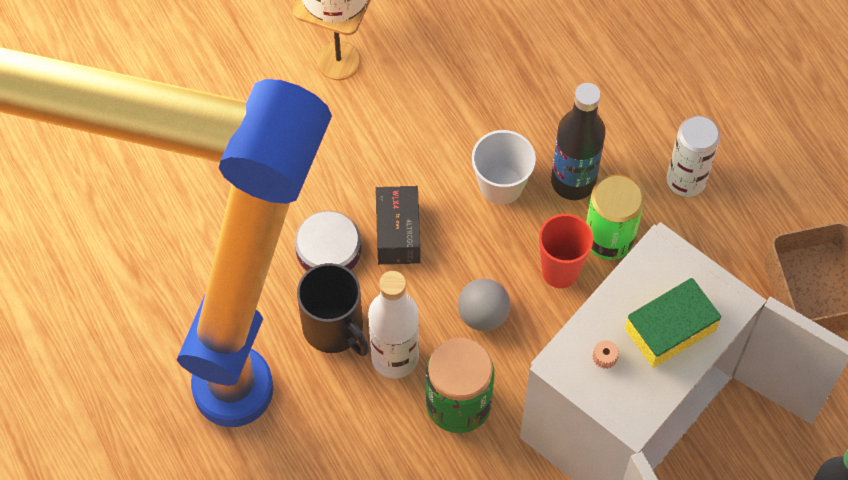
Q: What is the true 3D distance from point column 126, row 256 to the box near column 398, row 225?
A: about 0.36 m
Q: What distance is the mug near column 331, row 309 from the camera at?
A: about 2.38 m
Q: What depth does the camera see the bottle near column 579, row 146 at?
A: about 2.32 m
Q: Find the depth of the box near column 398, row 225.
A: about 2.38 m
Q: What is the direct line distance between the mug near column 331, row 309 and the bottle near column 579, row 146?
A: about 0.38 m
